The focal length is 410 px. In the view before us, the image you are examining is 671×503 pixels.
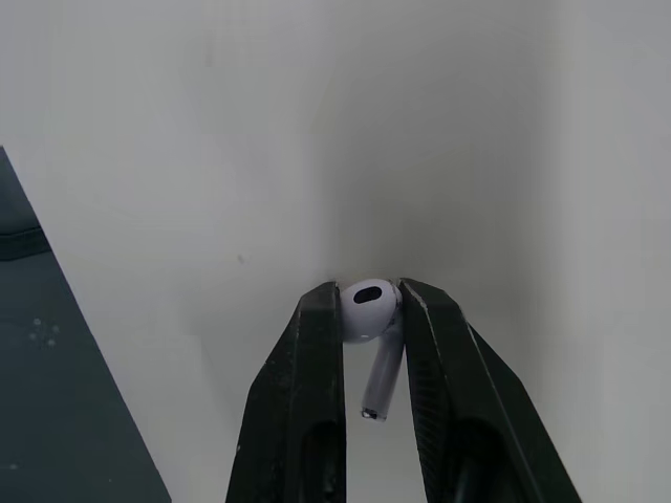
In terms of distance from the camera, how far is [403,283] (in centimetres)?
8.9

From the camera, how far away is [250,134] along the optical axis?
3.51 inches

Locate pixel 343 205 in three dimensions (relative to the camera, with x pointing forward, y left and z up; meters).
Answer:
(0.095, -0.001, 0.011)

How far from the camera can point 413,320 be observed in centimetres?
8.2

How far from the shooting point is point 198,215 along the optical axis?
0.10m

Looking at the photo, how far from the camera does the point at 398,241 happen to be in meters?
0.10

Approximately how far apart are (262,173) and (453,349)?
5.5cm

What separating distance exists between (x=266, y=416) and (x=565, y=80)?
86 millimetres

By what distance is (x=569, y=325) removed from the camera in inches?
4.09

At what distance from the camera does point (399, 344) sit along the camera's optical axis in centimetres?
9.2

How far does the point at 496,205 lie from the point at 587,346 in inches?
1.86

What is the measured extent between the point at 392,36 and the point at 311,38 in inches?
0.64

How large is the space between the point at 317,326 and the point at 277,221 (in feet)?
0.11

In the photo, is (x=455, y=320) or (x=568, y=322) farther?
(x=568, y=322)

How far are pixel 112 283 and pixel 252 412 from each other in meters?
0.06

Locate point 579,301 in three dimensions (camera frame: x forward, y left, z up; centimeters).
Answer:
(10.2, -6.0, -1.2)

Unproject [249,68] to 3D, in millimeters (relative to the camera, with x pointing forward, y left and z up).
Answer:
(85, 18, 38)

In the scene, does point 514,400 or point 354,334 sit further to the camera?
point 354,334

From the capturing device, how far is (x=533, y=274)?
9.9cm

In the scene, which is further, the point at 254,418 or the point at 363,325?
the point at 363,325

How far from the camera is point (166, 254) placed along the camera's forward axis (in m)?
0.10
